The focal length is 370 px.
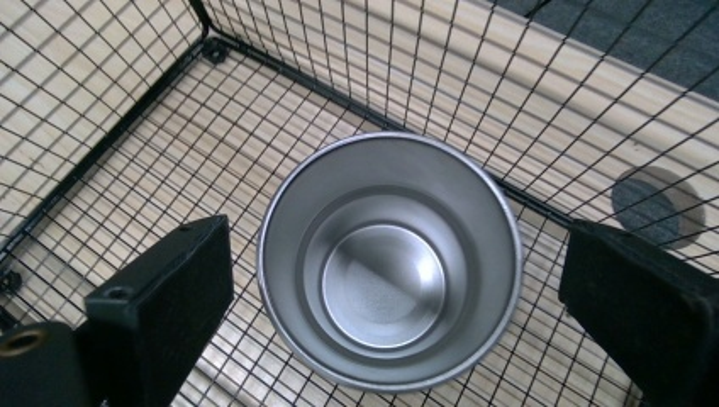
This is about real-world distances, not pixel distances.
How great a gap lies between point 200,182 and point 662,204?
0.857 feet

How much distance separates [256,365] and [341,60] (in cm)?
18.4

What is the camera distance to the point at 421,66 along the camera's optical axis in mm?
235

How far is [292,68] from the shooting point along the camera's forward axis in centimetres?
23.2

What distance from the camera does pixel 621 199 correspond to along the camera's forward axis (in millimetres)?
204

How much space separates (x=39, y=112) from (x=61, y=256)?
0.342 feet

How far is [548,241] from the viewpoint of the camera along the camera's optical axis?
198mm

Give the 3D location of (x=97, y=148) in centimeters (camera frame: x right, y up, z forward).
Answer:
(-15.7, 3.3, 22.0)

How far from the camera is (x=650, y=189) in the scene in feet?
0.67

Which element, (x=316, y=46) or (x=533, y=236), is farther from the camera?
(x=316, y=46)

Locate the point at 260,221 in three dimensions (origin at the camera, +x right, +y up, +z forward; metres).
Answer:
(-0.056, -0.010, 0.209)

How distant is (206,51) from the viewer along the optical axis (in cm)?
24.1

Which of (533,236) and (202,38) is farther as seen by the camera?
(202,38)

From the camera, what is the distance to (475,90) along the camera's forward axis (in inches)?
9.02

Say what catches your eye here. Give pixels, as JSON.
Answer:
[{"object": "cup", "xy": [390, 258]}]

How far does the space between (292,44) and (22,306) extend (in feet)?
0.70

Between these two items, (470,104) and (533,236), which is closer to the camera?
(533,236)

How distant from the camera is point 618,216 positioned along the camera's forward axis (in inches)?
7.89
